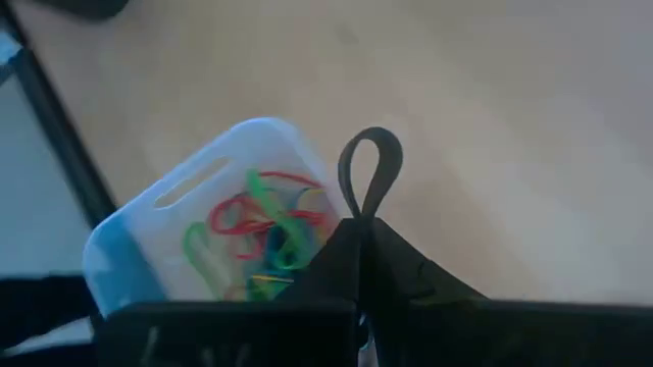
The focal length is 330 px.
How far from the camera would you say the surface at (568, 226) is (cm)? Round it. approx. 21 cm
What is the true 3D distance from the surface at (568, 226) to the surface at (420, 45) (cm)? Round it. approx. 16 cm
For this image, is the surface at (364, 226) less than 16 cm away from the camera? yes
